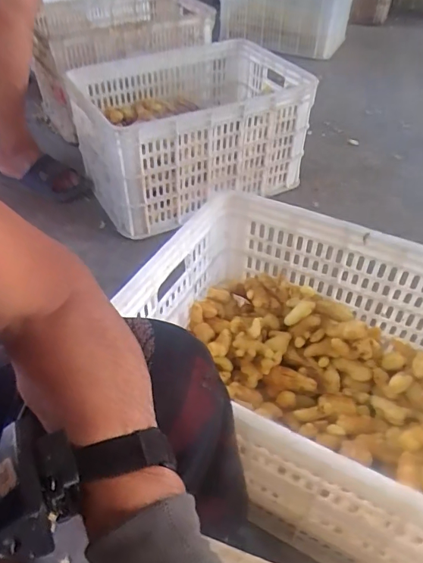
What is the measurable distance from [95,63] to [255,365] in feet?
3.030

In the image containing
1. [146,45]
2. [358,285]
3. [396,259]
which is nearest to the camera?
[396,259]

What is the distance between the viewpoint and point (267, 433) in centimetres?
44.1

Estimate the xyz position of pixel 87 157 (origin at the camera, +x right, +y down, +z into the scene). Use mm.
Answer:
(-314, -314, 1144)

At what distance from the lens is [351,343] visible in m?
0.721

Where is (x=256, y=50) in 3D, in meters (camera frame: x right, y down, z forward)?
(0.119, -0.612, 1.191)

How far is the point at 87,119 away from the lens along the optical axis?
101.7 cm

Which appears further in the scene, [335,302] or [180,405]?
[335,302]

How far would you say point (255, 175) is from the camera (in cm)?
113.1

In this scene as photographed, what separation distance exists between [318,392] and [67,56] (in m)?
1.063

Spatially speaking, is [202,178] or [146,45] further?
[146,45]

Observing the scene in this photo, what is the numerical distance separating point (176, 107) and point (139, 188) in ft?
1.230

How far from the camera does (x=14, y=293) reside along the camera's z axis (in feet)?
0.913

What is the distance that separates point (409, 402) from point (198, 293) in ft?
1.235

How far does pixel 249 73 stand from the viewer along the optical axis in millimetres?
1260

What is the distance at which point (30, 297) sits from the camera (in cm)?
28.5

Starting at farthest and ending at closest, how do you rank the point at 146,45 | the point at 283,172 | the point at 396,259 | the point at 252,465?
1. the point at 146,45
2. the point at 283,172
3. the point at 396,259
4. the point at 252,465

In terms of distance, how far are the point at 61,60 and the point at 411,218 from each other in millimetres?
1000

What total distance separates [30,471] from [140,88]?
44.55 inches

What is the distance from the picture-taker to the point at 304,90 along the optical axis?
1077 millimetres

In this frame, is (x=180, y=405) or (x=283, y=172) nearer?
(x=180, y=405)

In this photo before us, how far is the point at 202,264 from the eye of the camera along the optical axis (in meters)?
0.732

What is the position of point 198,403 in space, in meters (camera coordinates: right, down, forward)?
(-0.010, 0.093, 0.344)
